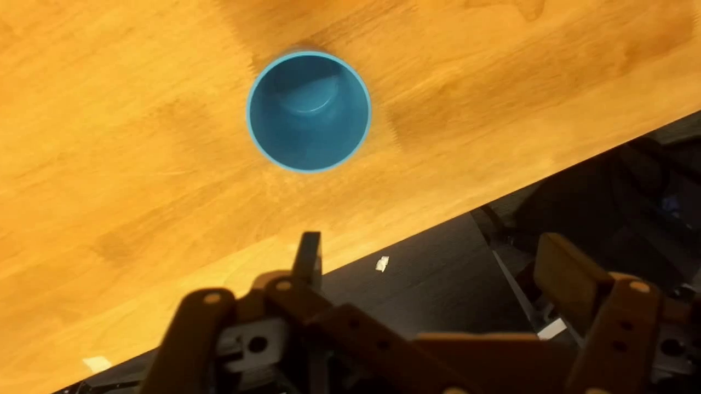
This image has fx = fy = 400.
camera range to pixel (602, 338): 87 millimetres
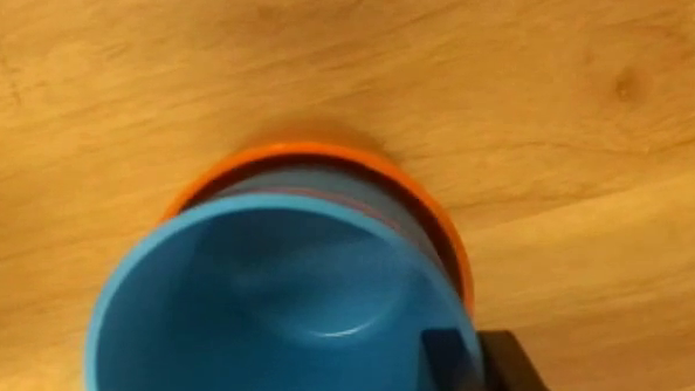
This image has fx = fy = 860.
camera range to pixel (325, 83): 269 millimetres
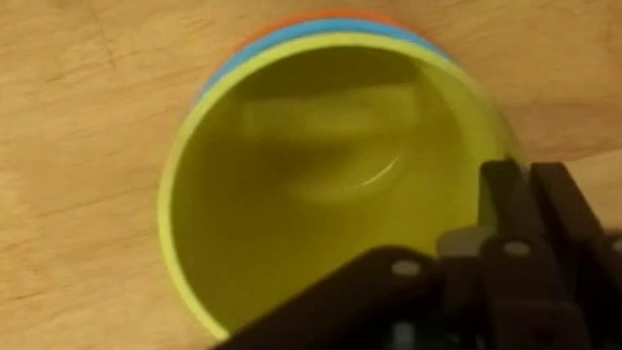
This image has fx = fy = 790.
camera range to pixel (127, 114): 289 millimetres
